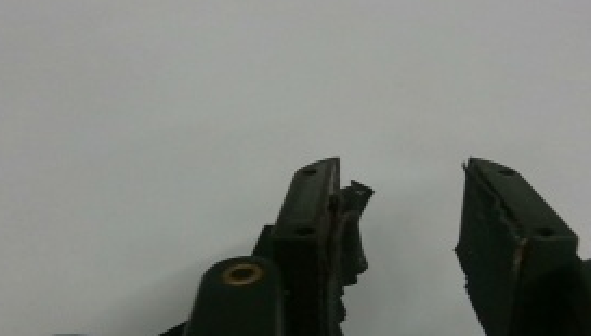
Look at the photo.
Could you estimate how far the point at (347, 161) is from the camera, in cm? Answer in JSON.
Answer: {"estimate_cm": 18.5}
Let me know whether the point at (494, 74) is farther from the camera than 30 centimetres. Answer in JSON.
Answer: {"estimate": false}
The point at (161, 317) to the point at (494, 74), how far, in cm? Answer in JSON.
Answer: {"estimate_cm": 17.5}
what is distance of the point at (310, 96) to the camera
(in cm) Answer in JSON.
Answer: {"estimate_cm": 20.5}
